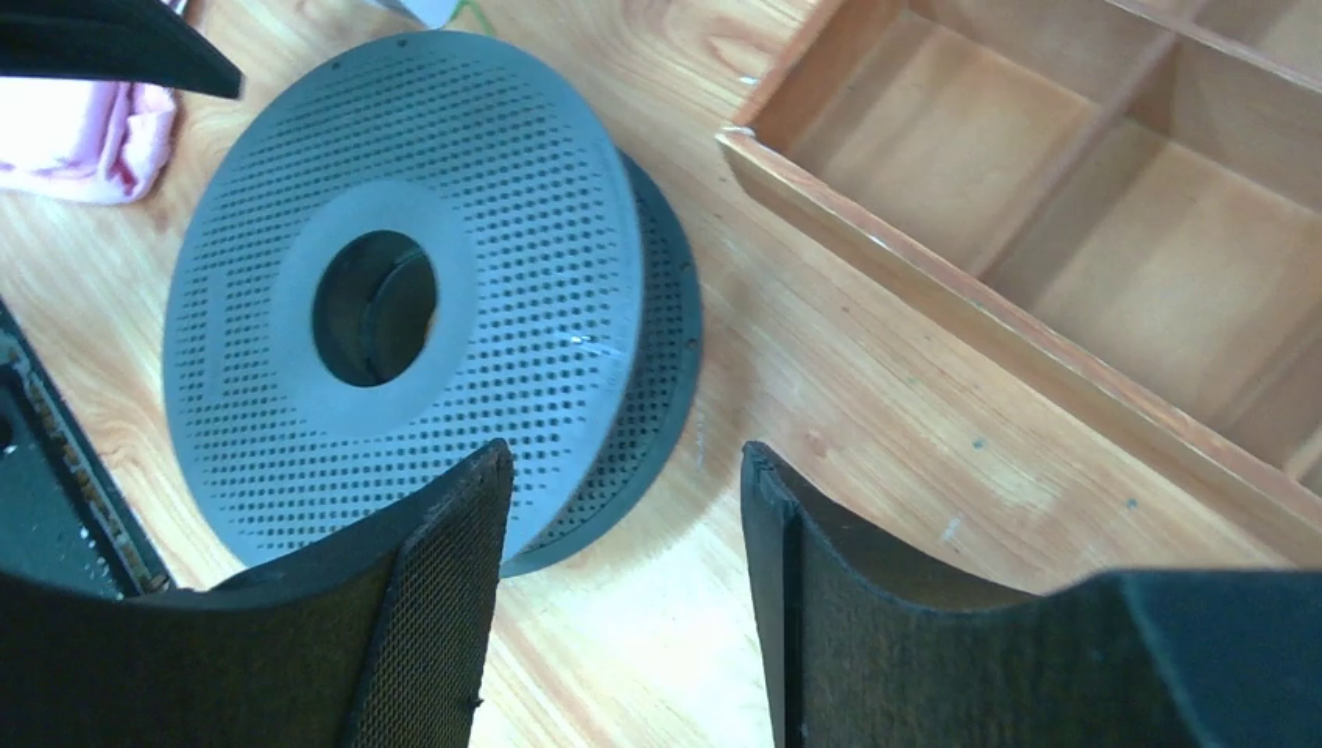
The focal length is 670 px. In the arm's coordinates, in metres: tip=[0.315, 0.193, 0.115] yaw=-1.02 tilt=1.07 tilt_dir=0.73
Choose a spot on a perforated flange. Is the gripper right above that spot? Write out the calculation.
Perforated flange: at (434, 144)
Where the gripper would land: (728, 470)
Offset right in the picture ≈ -0.084 m
Offset up in the picture ≈ 0.108 m
Picture right, in the arm's axes = (cos(yaw), sin(yaw)) = (cos(-1.02), sin(-1.02)) = (0.523, -0.852)
Picture up, in the arm's axes = (-sin(yaw), cos(yaw)) = (0.852, 0.523)
Move = offset right · picture right + offset up · picture up = -0.084 · (0.523, -0.852) + 0.108 · (0.852, 0.523) = (0.048, 0.128) m
Goal = tip + move = (0.315, 0.193) + (0.048, 0.128) = (0.363, 0.321) m
Distance to move = √(0.048² + 0.128²) = 0.137 m
Lined up (within 0.02 m)? 0.137 ≥ 0.02, so no
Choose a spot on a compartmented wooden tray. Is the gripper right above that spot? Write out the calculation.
Compartmented wooden tray: at (979, 178)
Where the gripper would land: (728, 470)
Offset right in the picture ≈ 0.091 m
Offset up in the picture ≈ 0.097 m
Picture right, in the arm's axes = (cos(yaw), sin(yaw)) = (cos(-1.02), sin(-1.02)) = (0.523, -0.852)
Picture up, in the arm's axes = (-sin(yaw), cos(yaw)) = (0.852, 0.523)
Move = offset right · picture right + offset up · picture up = 0.091 · (0.523, -0.852) + 0.097 · (0.852, 0.523) = (0.130, -0.027) m
Goal = tip + move = (0.315, 0.193) + (0.130, -0.027) = (0.445, 0.166) m
Distance to move = √(0.130² + (-0.027)²) = 0.133 m
Lined up (within 0.02 m)? 0.133 ≥ 0.02, so no
